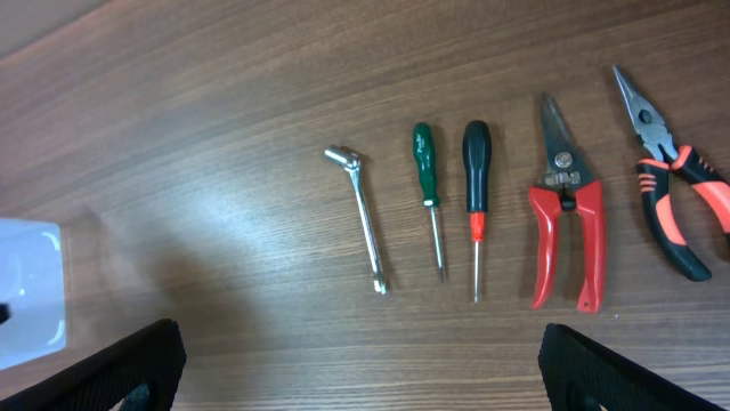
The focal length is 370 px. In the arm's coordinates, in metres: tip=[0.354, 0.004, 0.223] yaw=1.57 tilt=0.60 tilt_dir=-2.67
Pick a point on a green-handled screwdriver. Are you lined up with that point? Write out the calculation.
Green-handled screwdriver: at (424, 153)
Going straight down, the gripper lands at: (442, 271)
Offset right in the image ≈ -0.012 m
Offset up in the image ≈ 0.100 m
Image right, in the arm's axes = (cos(yaw), sin(yaw)) = (cos(1.57), sin(1.57)) = (0.001, 1.000)
Image up, in the arm's axes = (-sin(yaw), cos(yaw)) = (-1.000, 0.001)
Move = offset right · image right + offset up · image up = -0.012 · (0.001, 1.000) + 0.100 · (-1.000, 0.001) = (-0.100, -0.012) m
Goal = tip + move = (0.354, 0.004) + (-0.100, -0.012) = (0.254, -0.008) m
Length of the move = √((-0.100)² + (-0.012)²) = 0.101 m
Lined up (within 0.02 m)? 0.101 ≥ 0.02, so no
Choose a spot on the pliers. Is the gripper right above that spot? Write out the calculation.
Pliers: at (568, 190)
Going straight down, the gripper lands at: (442, 271)
Offset right in the image ≈ 0.097 m
Offset up in the image ≈ 0.066 m
Image right, in the arm's axes = (cos(yaw), sin(yaw)) = (cos(1.57), sin(1.57)) = (0.001, 1.000)
Image up, in the arm's axes = (-sin(yaw), cos(yaw)) = (-1.000, 0.001)
Move = offset right · image right + offset up · image up = 0.097 · (0.001, 1.000) + 0.066 · (-1.000, 0.001) = (-0.066, 0.097) m
Goal = tip + move = (0.354, 0.004) + (-0.066, 0.097) = (0.288, 0.101) m
Length of the move = √((-0.066)² + 0.097²) = 0.117 m
Lined up (within 0.02 m)? 0.117 ≥ 0.02, so no
